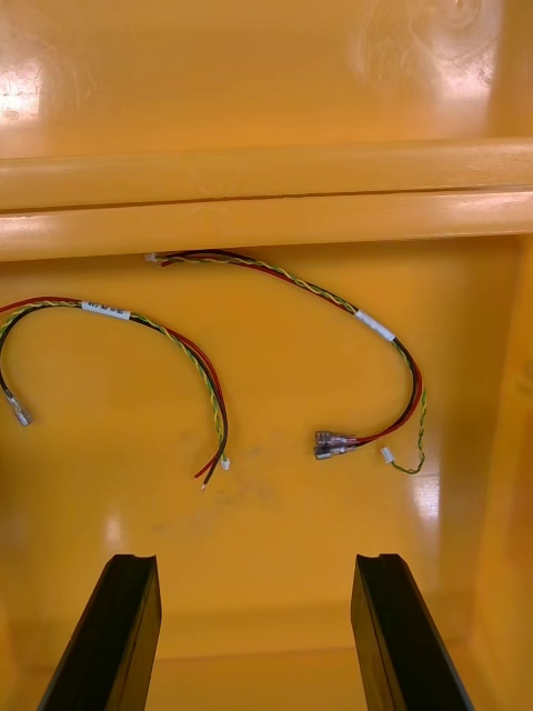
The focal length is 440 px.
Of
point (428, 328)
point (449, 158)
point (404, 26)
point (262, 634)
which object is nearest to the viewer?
point (449, 158)

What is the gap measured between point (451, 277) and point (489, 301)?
0.082 feet

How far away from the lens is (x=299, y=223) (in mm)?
146

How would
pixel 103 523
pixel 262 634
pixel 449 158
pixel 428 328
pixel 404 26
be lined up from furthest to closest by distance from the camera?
pixel 262 634, pixel 103 523, pixel 428 328, pixel 404 26, pixel 449 158

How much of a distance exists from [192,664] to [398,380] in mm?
232

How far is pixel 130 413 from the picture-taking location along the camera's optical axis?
0.233 meters

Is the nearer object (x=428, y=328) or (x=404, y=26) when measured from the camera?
(x=404, y=26)

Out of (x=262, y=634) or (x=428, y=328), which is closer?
(x=428, y=328)

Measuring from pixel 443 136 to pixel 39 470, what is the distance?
267 millimetres

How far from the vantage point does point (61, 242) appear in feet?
0.473

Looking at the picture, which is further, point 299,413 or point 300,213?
point 299,413

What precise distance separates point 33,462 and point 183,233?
0.555 feet

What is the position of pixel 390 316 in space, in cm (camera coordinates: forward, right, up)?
(22.3, 6.8, 2.0)

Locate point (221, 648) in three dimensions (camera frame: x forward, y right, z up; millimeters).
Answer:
(288, -24, -194)

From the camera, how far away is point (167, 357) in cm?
22.5

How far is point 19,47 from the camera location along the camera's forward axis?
0.181 m

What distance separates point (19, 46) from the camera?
181 mm

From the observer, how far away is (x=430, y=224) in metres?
0.148

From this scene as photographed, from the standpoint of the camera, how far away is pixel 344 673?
11.05 inches

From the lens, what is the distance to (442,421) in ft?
0.795

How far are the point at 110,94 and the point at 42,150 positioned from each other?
39 mm

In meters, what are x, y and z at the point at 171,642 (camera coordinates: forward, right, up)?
(0.285, -0.056, -0.189)

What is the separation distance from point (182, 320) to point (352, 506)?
0.478 feet
